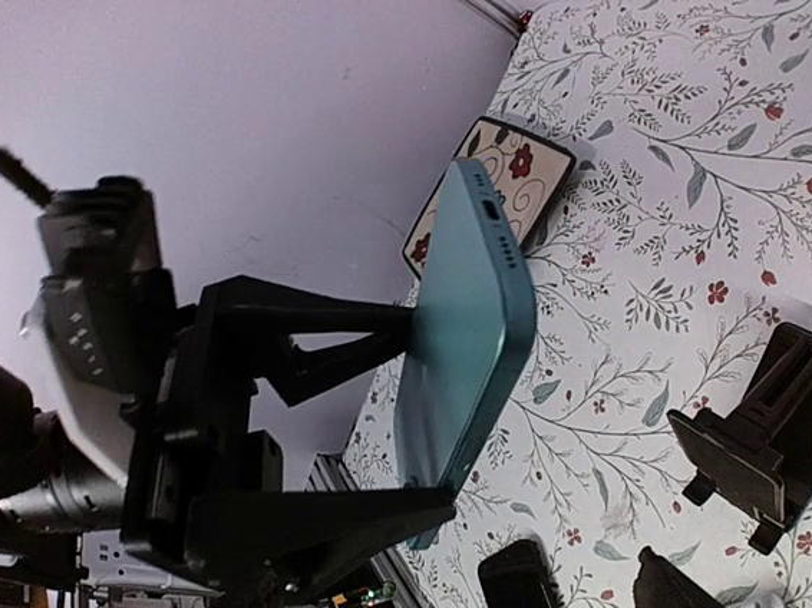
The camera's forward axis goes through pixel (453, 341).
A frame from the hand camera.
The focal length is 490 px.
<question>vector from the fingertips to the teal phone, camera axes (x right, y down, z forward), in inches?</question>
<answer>(0.1, -2.3, 0.7)</answer>
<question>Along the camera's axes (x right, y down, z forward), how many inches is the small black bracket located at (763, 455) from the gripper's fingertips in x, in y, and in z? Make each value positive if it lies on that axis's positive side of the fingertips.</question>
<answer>(5.3, -0.1, 3.4)</answer>
